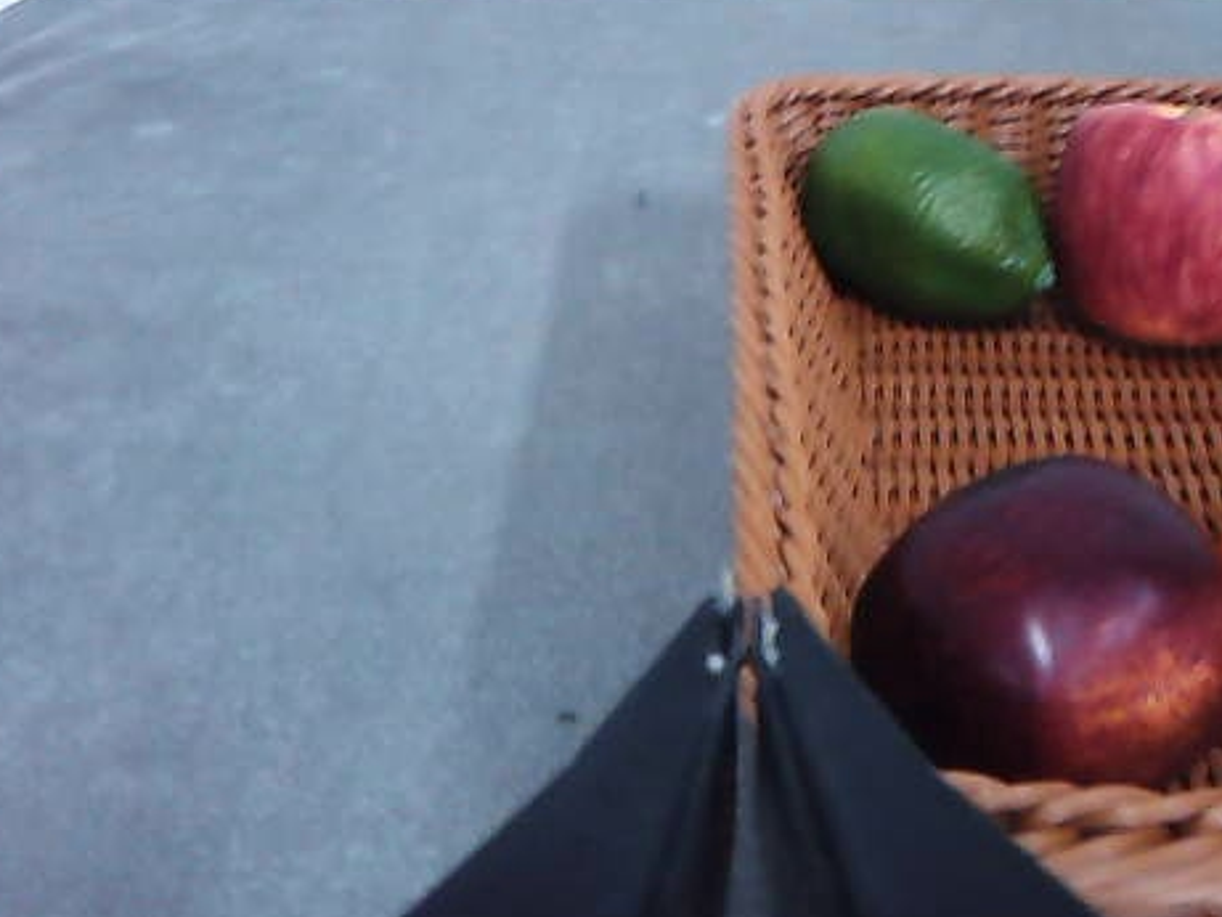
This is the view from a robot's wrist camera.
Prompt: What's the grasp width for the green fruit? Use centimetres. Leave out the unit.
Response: 5.6

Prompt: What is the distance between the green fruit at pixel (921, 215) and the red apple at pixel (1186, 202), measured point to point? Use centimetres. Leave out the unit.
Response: 7.1

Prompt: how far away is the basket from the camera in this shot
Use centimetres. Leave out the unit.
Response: 33.2

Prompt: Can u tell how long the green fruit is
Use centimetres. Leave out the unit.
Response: 8.0

